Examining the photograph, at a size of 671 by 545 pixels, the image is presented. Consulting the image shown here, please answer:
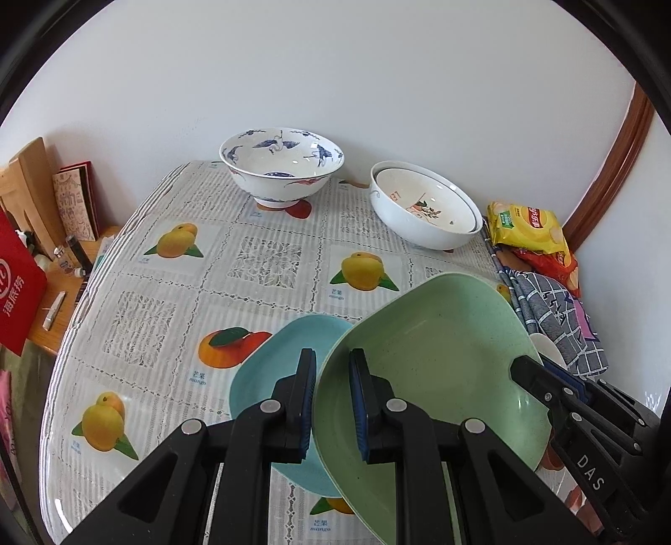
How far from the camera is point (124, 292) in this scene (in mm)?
233

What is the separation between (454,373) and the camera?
0.472ft

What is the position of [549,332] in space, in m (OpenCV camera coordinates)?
(0.317, 0.058, 0.272)

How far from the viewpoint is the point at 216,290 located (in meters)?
0.26

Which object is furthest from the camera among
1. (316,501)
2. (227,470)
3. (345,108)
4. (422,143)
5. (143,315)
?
(422,143)

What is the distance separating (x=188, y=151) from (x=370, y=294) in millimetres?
447

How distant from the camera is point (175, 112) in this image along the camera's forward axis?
0.33 m

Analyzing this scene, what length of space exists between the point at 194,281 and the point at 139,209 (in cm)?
20.0

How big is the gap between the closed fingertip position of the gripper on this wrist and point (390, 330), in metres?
0.03

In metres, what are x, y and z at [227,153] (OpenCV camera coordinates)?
(-0.150, -0.200, 0.312)

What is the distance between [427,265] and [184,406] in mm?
343

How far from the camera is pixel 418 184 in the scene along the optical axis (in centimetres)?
42.8

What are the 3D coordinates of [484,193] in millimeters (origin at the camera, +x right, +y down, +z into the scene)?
(338, -219, 469)

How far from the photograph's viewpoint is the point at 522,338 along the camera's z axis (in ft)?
0.45

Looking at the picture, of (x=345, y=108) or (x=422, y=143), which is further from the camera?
(x=422, y=143)

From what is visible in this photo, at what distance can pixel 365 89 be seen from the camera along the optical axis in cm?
33.2

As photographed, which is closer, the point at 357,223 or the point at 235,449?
the point at 235,449

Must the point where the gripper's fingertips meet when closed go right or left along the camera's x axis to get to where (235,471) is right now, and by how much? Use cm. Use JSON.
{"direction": "left", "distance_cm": 2.3}

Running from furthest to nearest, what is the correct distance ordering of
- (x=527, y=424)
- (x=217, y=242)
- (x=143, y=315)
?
(x=217, y=242) → (x=143, y=315) → (x=527, y=424)

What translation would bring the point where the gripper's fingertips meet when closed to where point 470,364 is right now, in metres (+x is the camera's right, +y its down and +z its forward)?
(0.092, 0.013, 0.017)

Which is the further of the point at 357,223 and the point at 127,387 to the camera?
the point at 357,223

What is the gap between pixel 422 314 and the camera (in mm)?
145

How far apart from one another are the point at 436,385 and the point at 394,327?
4.8 cm

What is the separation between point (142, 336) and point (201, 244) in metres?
0.14

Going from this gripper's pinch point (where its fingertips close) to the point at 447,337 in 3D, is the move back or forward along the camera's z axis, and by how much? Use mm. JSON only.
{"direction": "forward", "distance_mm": 19}

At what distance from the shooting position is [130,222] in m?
0.30

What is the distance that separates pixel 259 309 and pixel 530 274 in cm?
43.0
